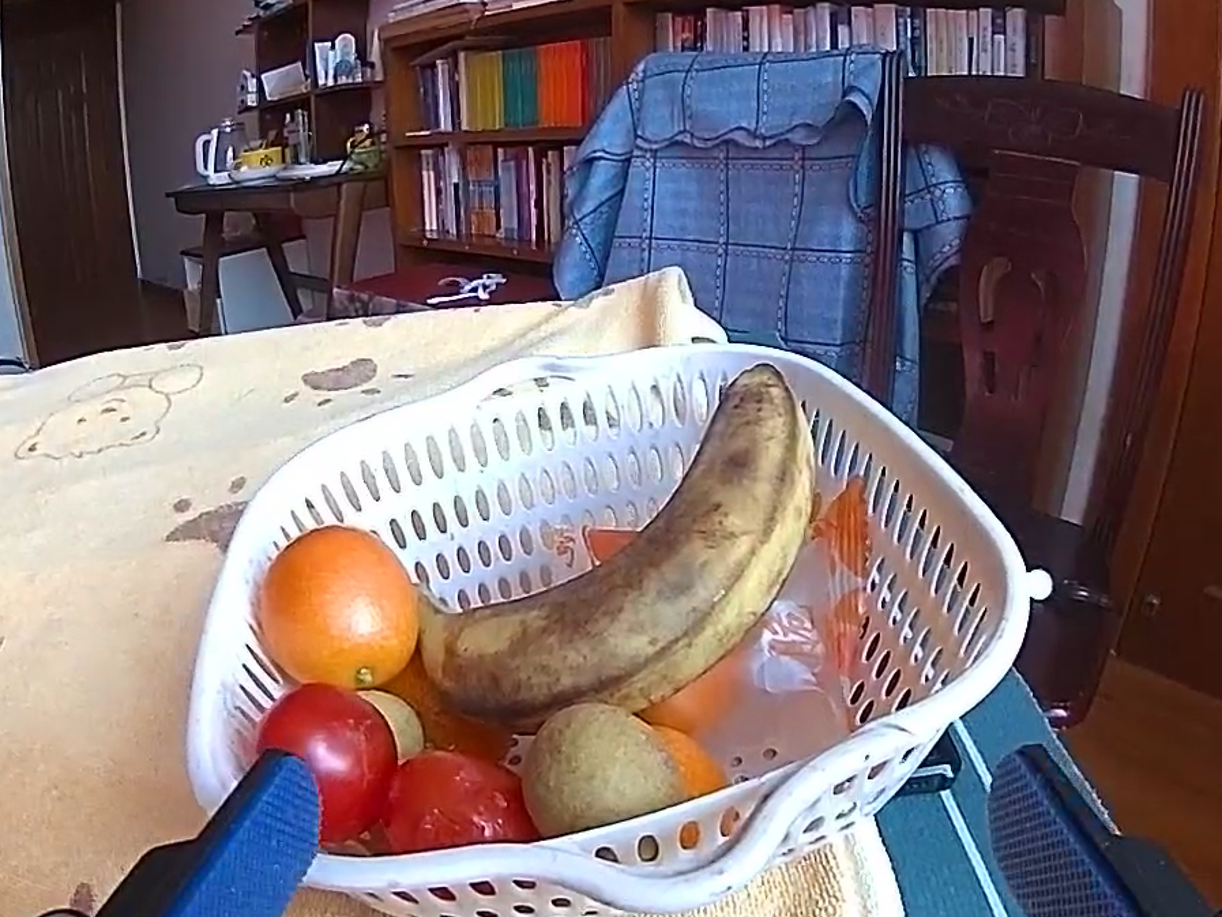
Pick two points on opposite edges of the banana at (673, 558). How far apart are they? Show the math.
Actual size ≈ 9.5 cm
Edge pixels: (463, 711), (811, 458)
Size in the image = √((811 - 463)² + (711 - 458)²) = 430 px
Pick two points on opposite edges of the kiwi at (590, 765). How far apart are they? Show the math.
Actual size ≈ 2.5 cm
Edge pixels: (523, 787), (662, 742)
Size in the image = √((662 - 523)² + (787 - 742)²) = 146 px
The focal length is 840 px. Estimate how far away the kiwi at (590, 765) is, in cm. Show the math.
Depth = focal length × actual size / size in the image = 840 × 2.5 / 146 = 14.4 cm
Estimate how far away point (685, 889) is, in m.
0.104
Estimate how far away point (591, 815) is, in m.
0.130
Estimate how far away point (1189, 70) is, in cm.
92.2
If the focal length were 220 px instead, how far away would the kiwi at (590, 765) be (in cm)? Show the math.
Depth = focal length × actual size / size in the image = 220 × 2.5 / 146 = 3.8 cm
